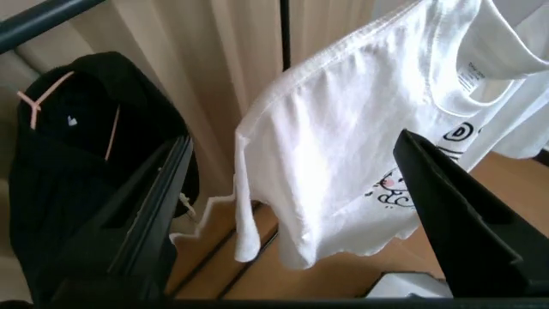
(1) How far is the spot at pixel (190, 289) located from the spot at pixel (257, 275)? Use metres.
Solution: They're about 0.302 m apart.
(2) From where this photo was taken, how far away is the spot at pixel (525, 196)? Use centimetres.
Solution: Roughly 126.4 cm from the viewpoint.
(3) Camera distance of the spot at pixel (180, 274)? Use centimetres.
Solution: I'd say 125.4 cm.
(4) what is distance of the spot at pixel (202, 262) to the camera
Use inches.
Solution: Estimated at 50.2 in.
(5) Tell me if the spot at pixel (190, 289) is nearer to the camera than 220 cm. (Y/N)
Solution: Y
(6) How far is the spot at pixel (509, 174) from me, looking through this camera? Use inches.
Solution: It's about 52.5 in away.
